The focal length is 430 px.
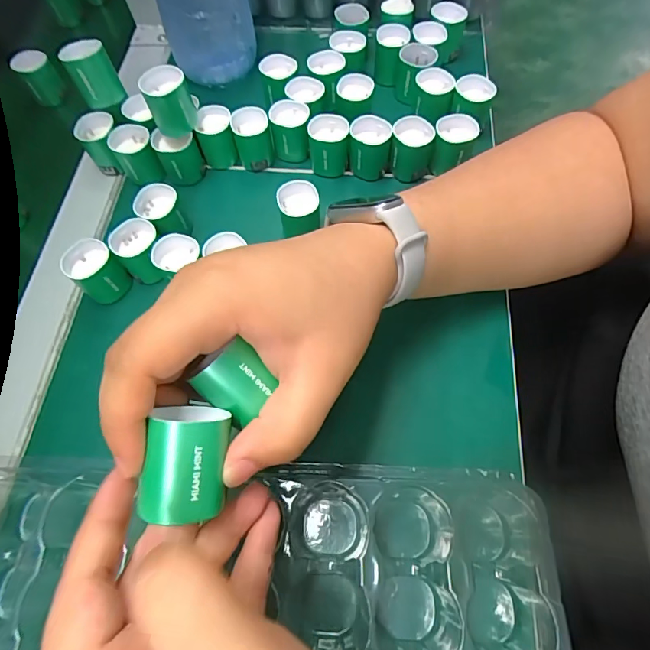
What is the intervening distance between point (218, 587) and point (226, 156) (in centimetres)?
31.3

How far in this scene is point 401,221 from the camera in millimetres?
198

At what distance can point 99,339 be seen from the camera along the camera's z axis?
0.30 meters

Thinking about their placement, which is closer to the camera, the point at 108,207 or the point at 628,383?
the point at 628,383

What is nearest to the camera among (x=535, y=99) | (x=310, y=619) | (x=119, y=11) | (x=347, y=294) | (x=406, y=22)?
(x=347, y=294)

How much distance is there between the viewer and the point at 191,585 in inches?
4.23

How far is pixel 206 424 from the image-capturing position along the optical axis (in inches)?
5.90

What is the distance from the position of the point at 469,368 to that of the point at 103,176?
12.46 inches

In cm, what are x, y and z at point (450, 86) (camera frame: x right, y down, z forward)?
(9.9, -18.9, 34.2)

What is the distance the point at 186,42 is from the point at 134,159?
0.415ft

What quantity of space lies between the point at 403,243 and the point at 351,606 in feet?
0.62

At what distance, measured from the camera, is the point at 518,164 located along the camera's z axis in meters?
0.24

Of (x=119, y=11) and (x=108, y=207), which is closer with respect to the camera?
(x=108, y=207)

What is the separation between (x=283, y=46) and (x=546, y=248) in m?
0.34

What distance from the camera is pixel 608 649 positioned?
27.1 cm

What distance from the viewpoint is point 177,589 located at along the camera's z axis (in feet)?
0.35

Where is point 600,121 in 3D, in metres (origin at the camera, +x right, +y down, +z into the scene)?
(0.173, -0.128, 0.272)

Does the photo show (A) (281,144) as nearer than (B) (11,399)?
No

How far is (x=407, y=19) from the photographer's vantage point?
36.6 centimetres

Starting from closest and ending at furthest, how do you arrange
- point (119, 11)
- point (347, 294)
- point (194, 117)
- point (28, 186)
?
point (347, 294), point (194, 117), point (119, 11), point (28, 186)

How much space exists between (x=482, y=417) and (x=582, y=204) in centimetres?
13.6

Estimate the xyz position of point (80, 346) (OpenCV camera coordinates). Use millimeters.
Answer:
(-167, 15, 295)

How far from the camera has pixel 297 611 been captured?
22.4 cm
